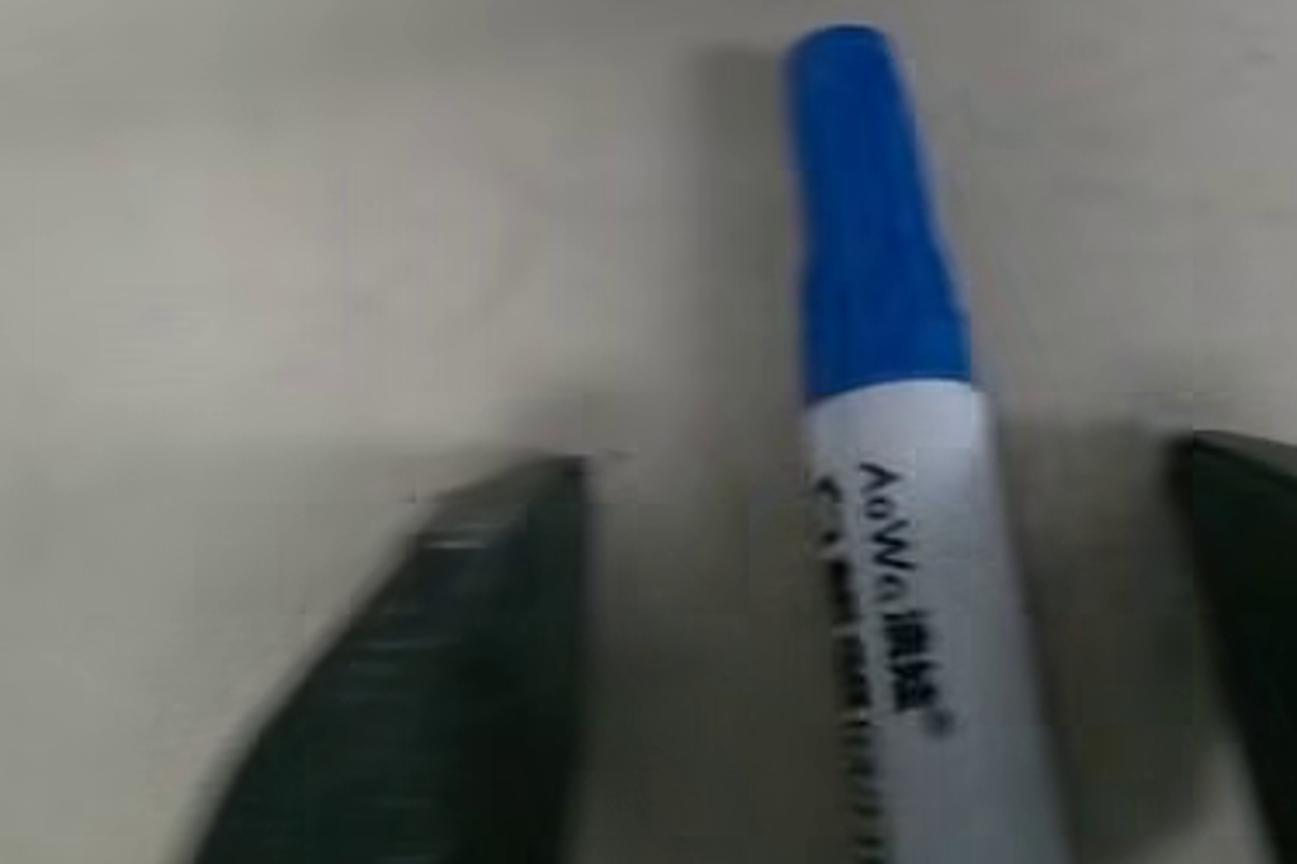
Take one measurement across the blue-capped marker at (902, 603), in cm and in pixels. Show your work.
Real span ≈ 1.3 cm
Edge pixels: (835, 611), (1021, 589)
Span in the image = √((1021 − 835)² + (611 − 589)²) = 187 px
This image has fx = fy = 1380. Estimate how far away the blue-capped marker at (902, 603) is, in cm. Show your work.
Depth = focal length × real span ÷ span in the image = 1380 × 1.3 ÷ 187 = 9.6 cm
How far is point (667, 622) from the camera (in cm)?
10.7
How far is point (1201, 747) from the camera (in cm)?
10.1
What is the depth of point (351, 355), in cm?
11.6
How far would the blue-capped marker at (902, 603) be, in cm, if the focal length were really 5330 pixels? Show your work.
Depth = focal length × real span ÷ span in the image = 5330 × 1.3 ÷ 187 = 37.1 cm
